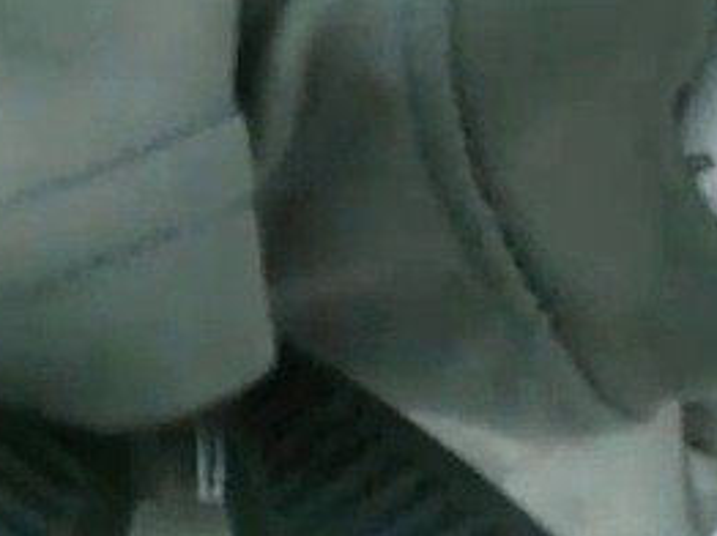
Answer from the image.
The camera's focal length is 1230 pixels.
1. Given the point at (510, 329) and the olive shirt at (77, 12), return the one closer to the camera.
the olive shirt at (77, 12)
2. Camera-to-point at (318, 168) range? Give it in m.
0.100 m
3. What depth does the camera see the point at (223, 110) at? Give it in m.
0.089 m
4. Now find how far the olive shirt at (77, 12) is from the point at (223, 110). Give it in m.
0.013 m
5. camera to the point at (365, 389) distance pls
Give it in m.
0.112 m
